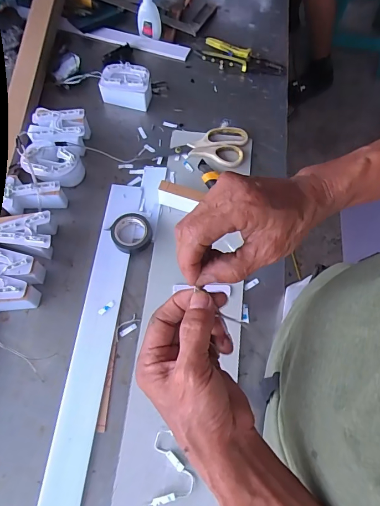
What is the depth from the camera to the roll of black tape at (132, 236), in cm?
54.5
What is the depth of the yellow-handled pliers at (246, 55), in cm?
69.6
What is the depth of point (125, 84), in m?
0.617
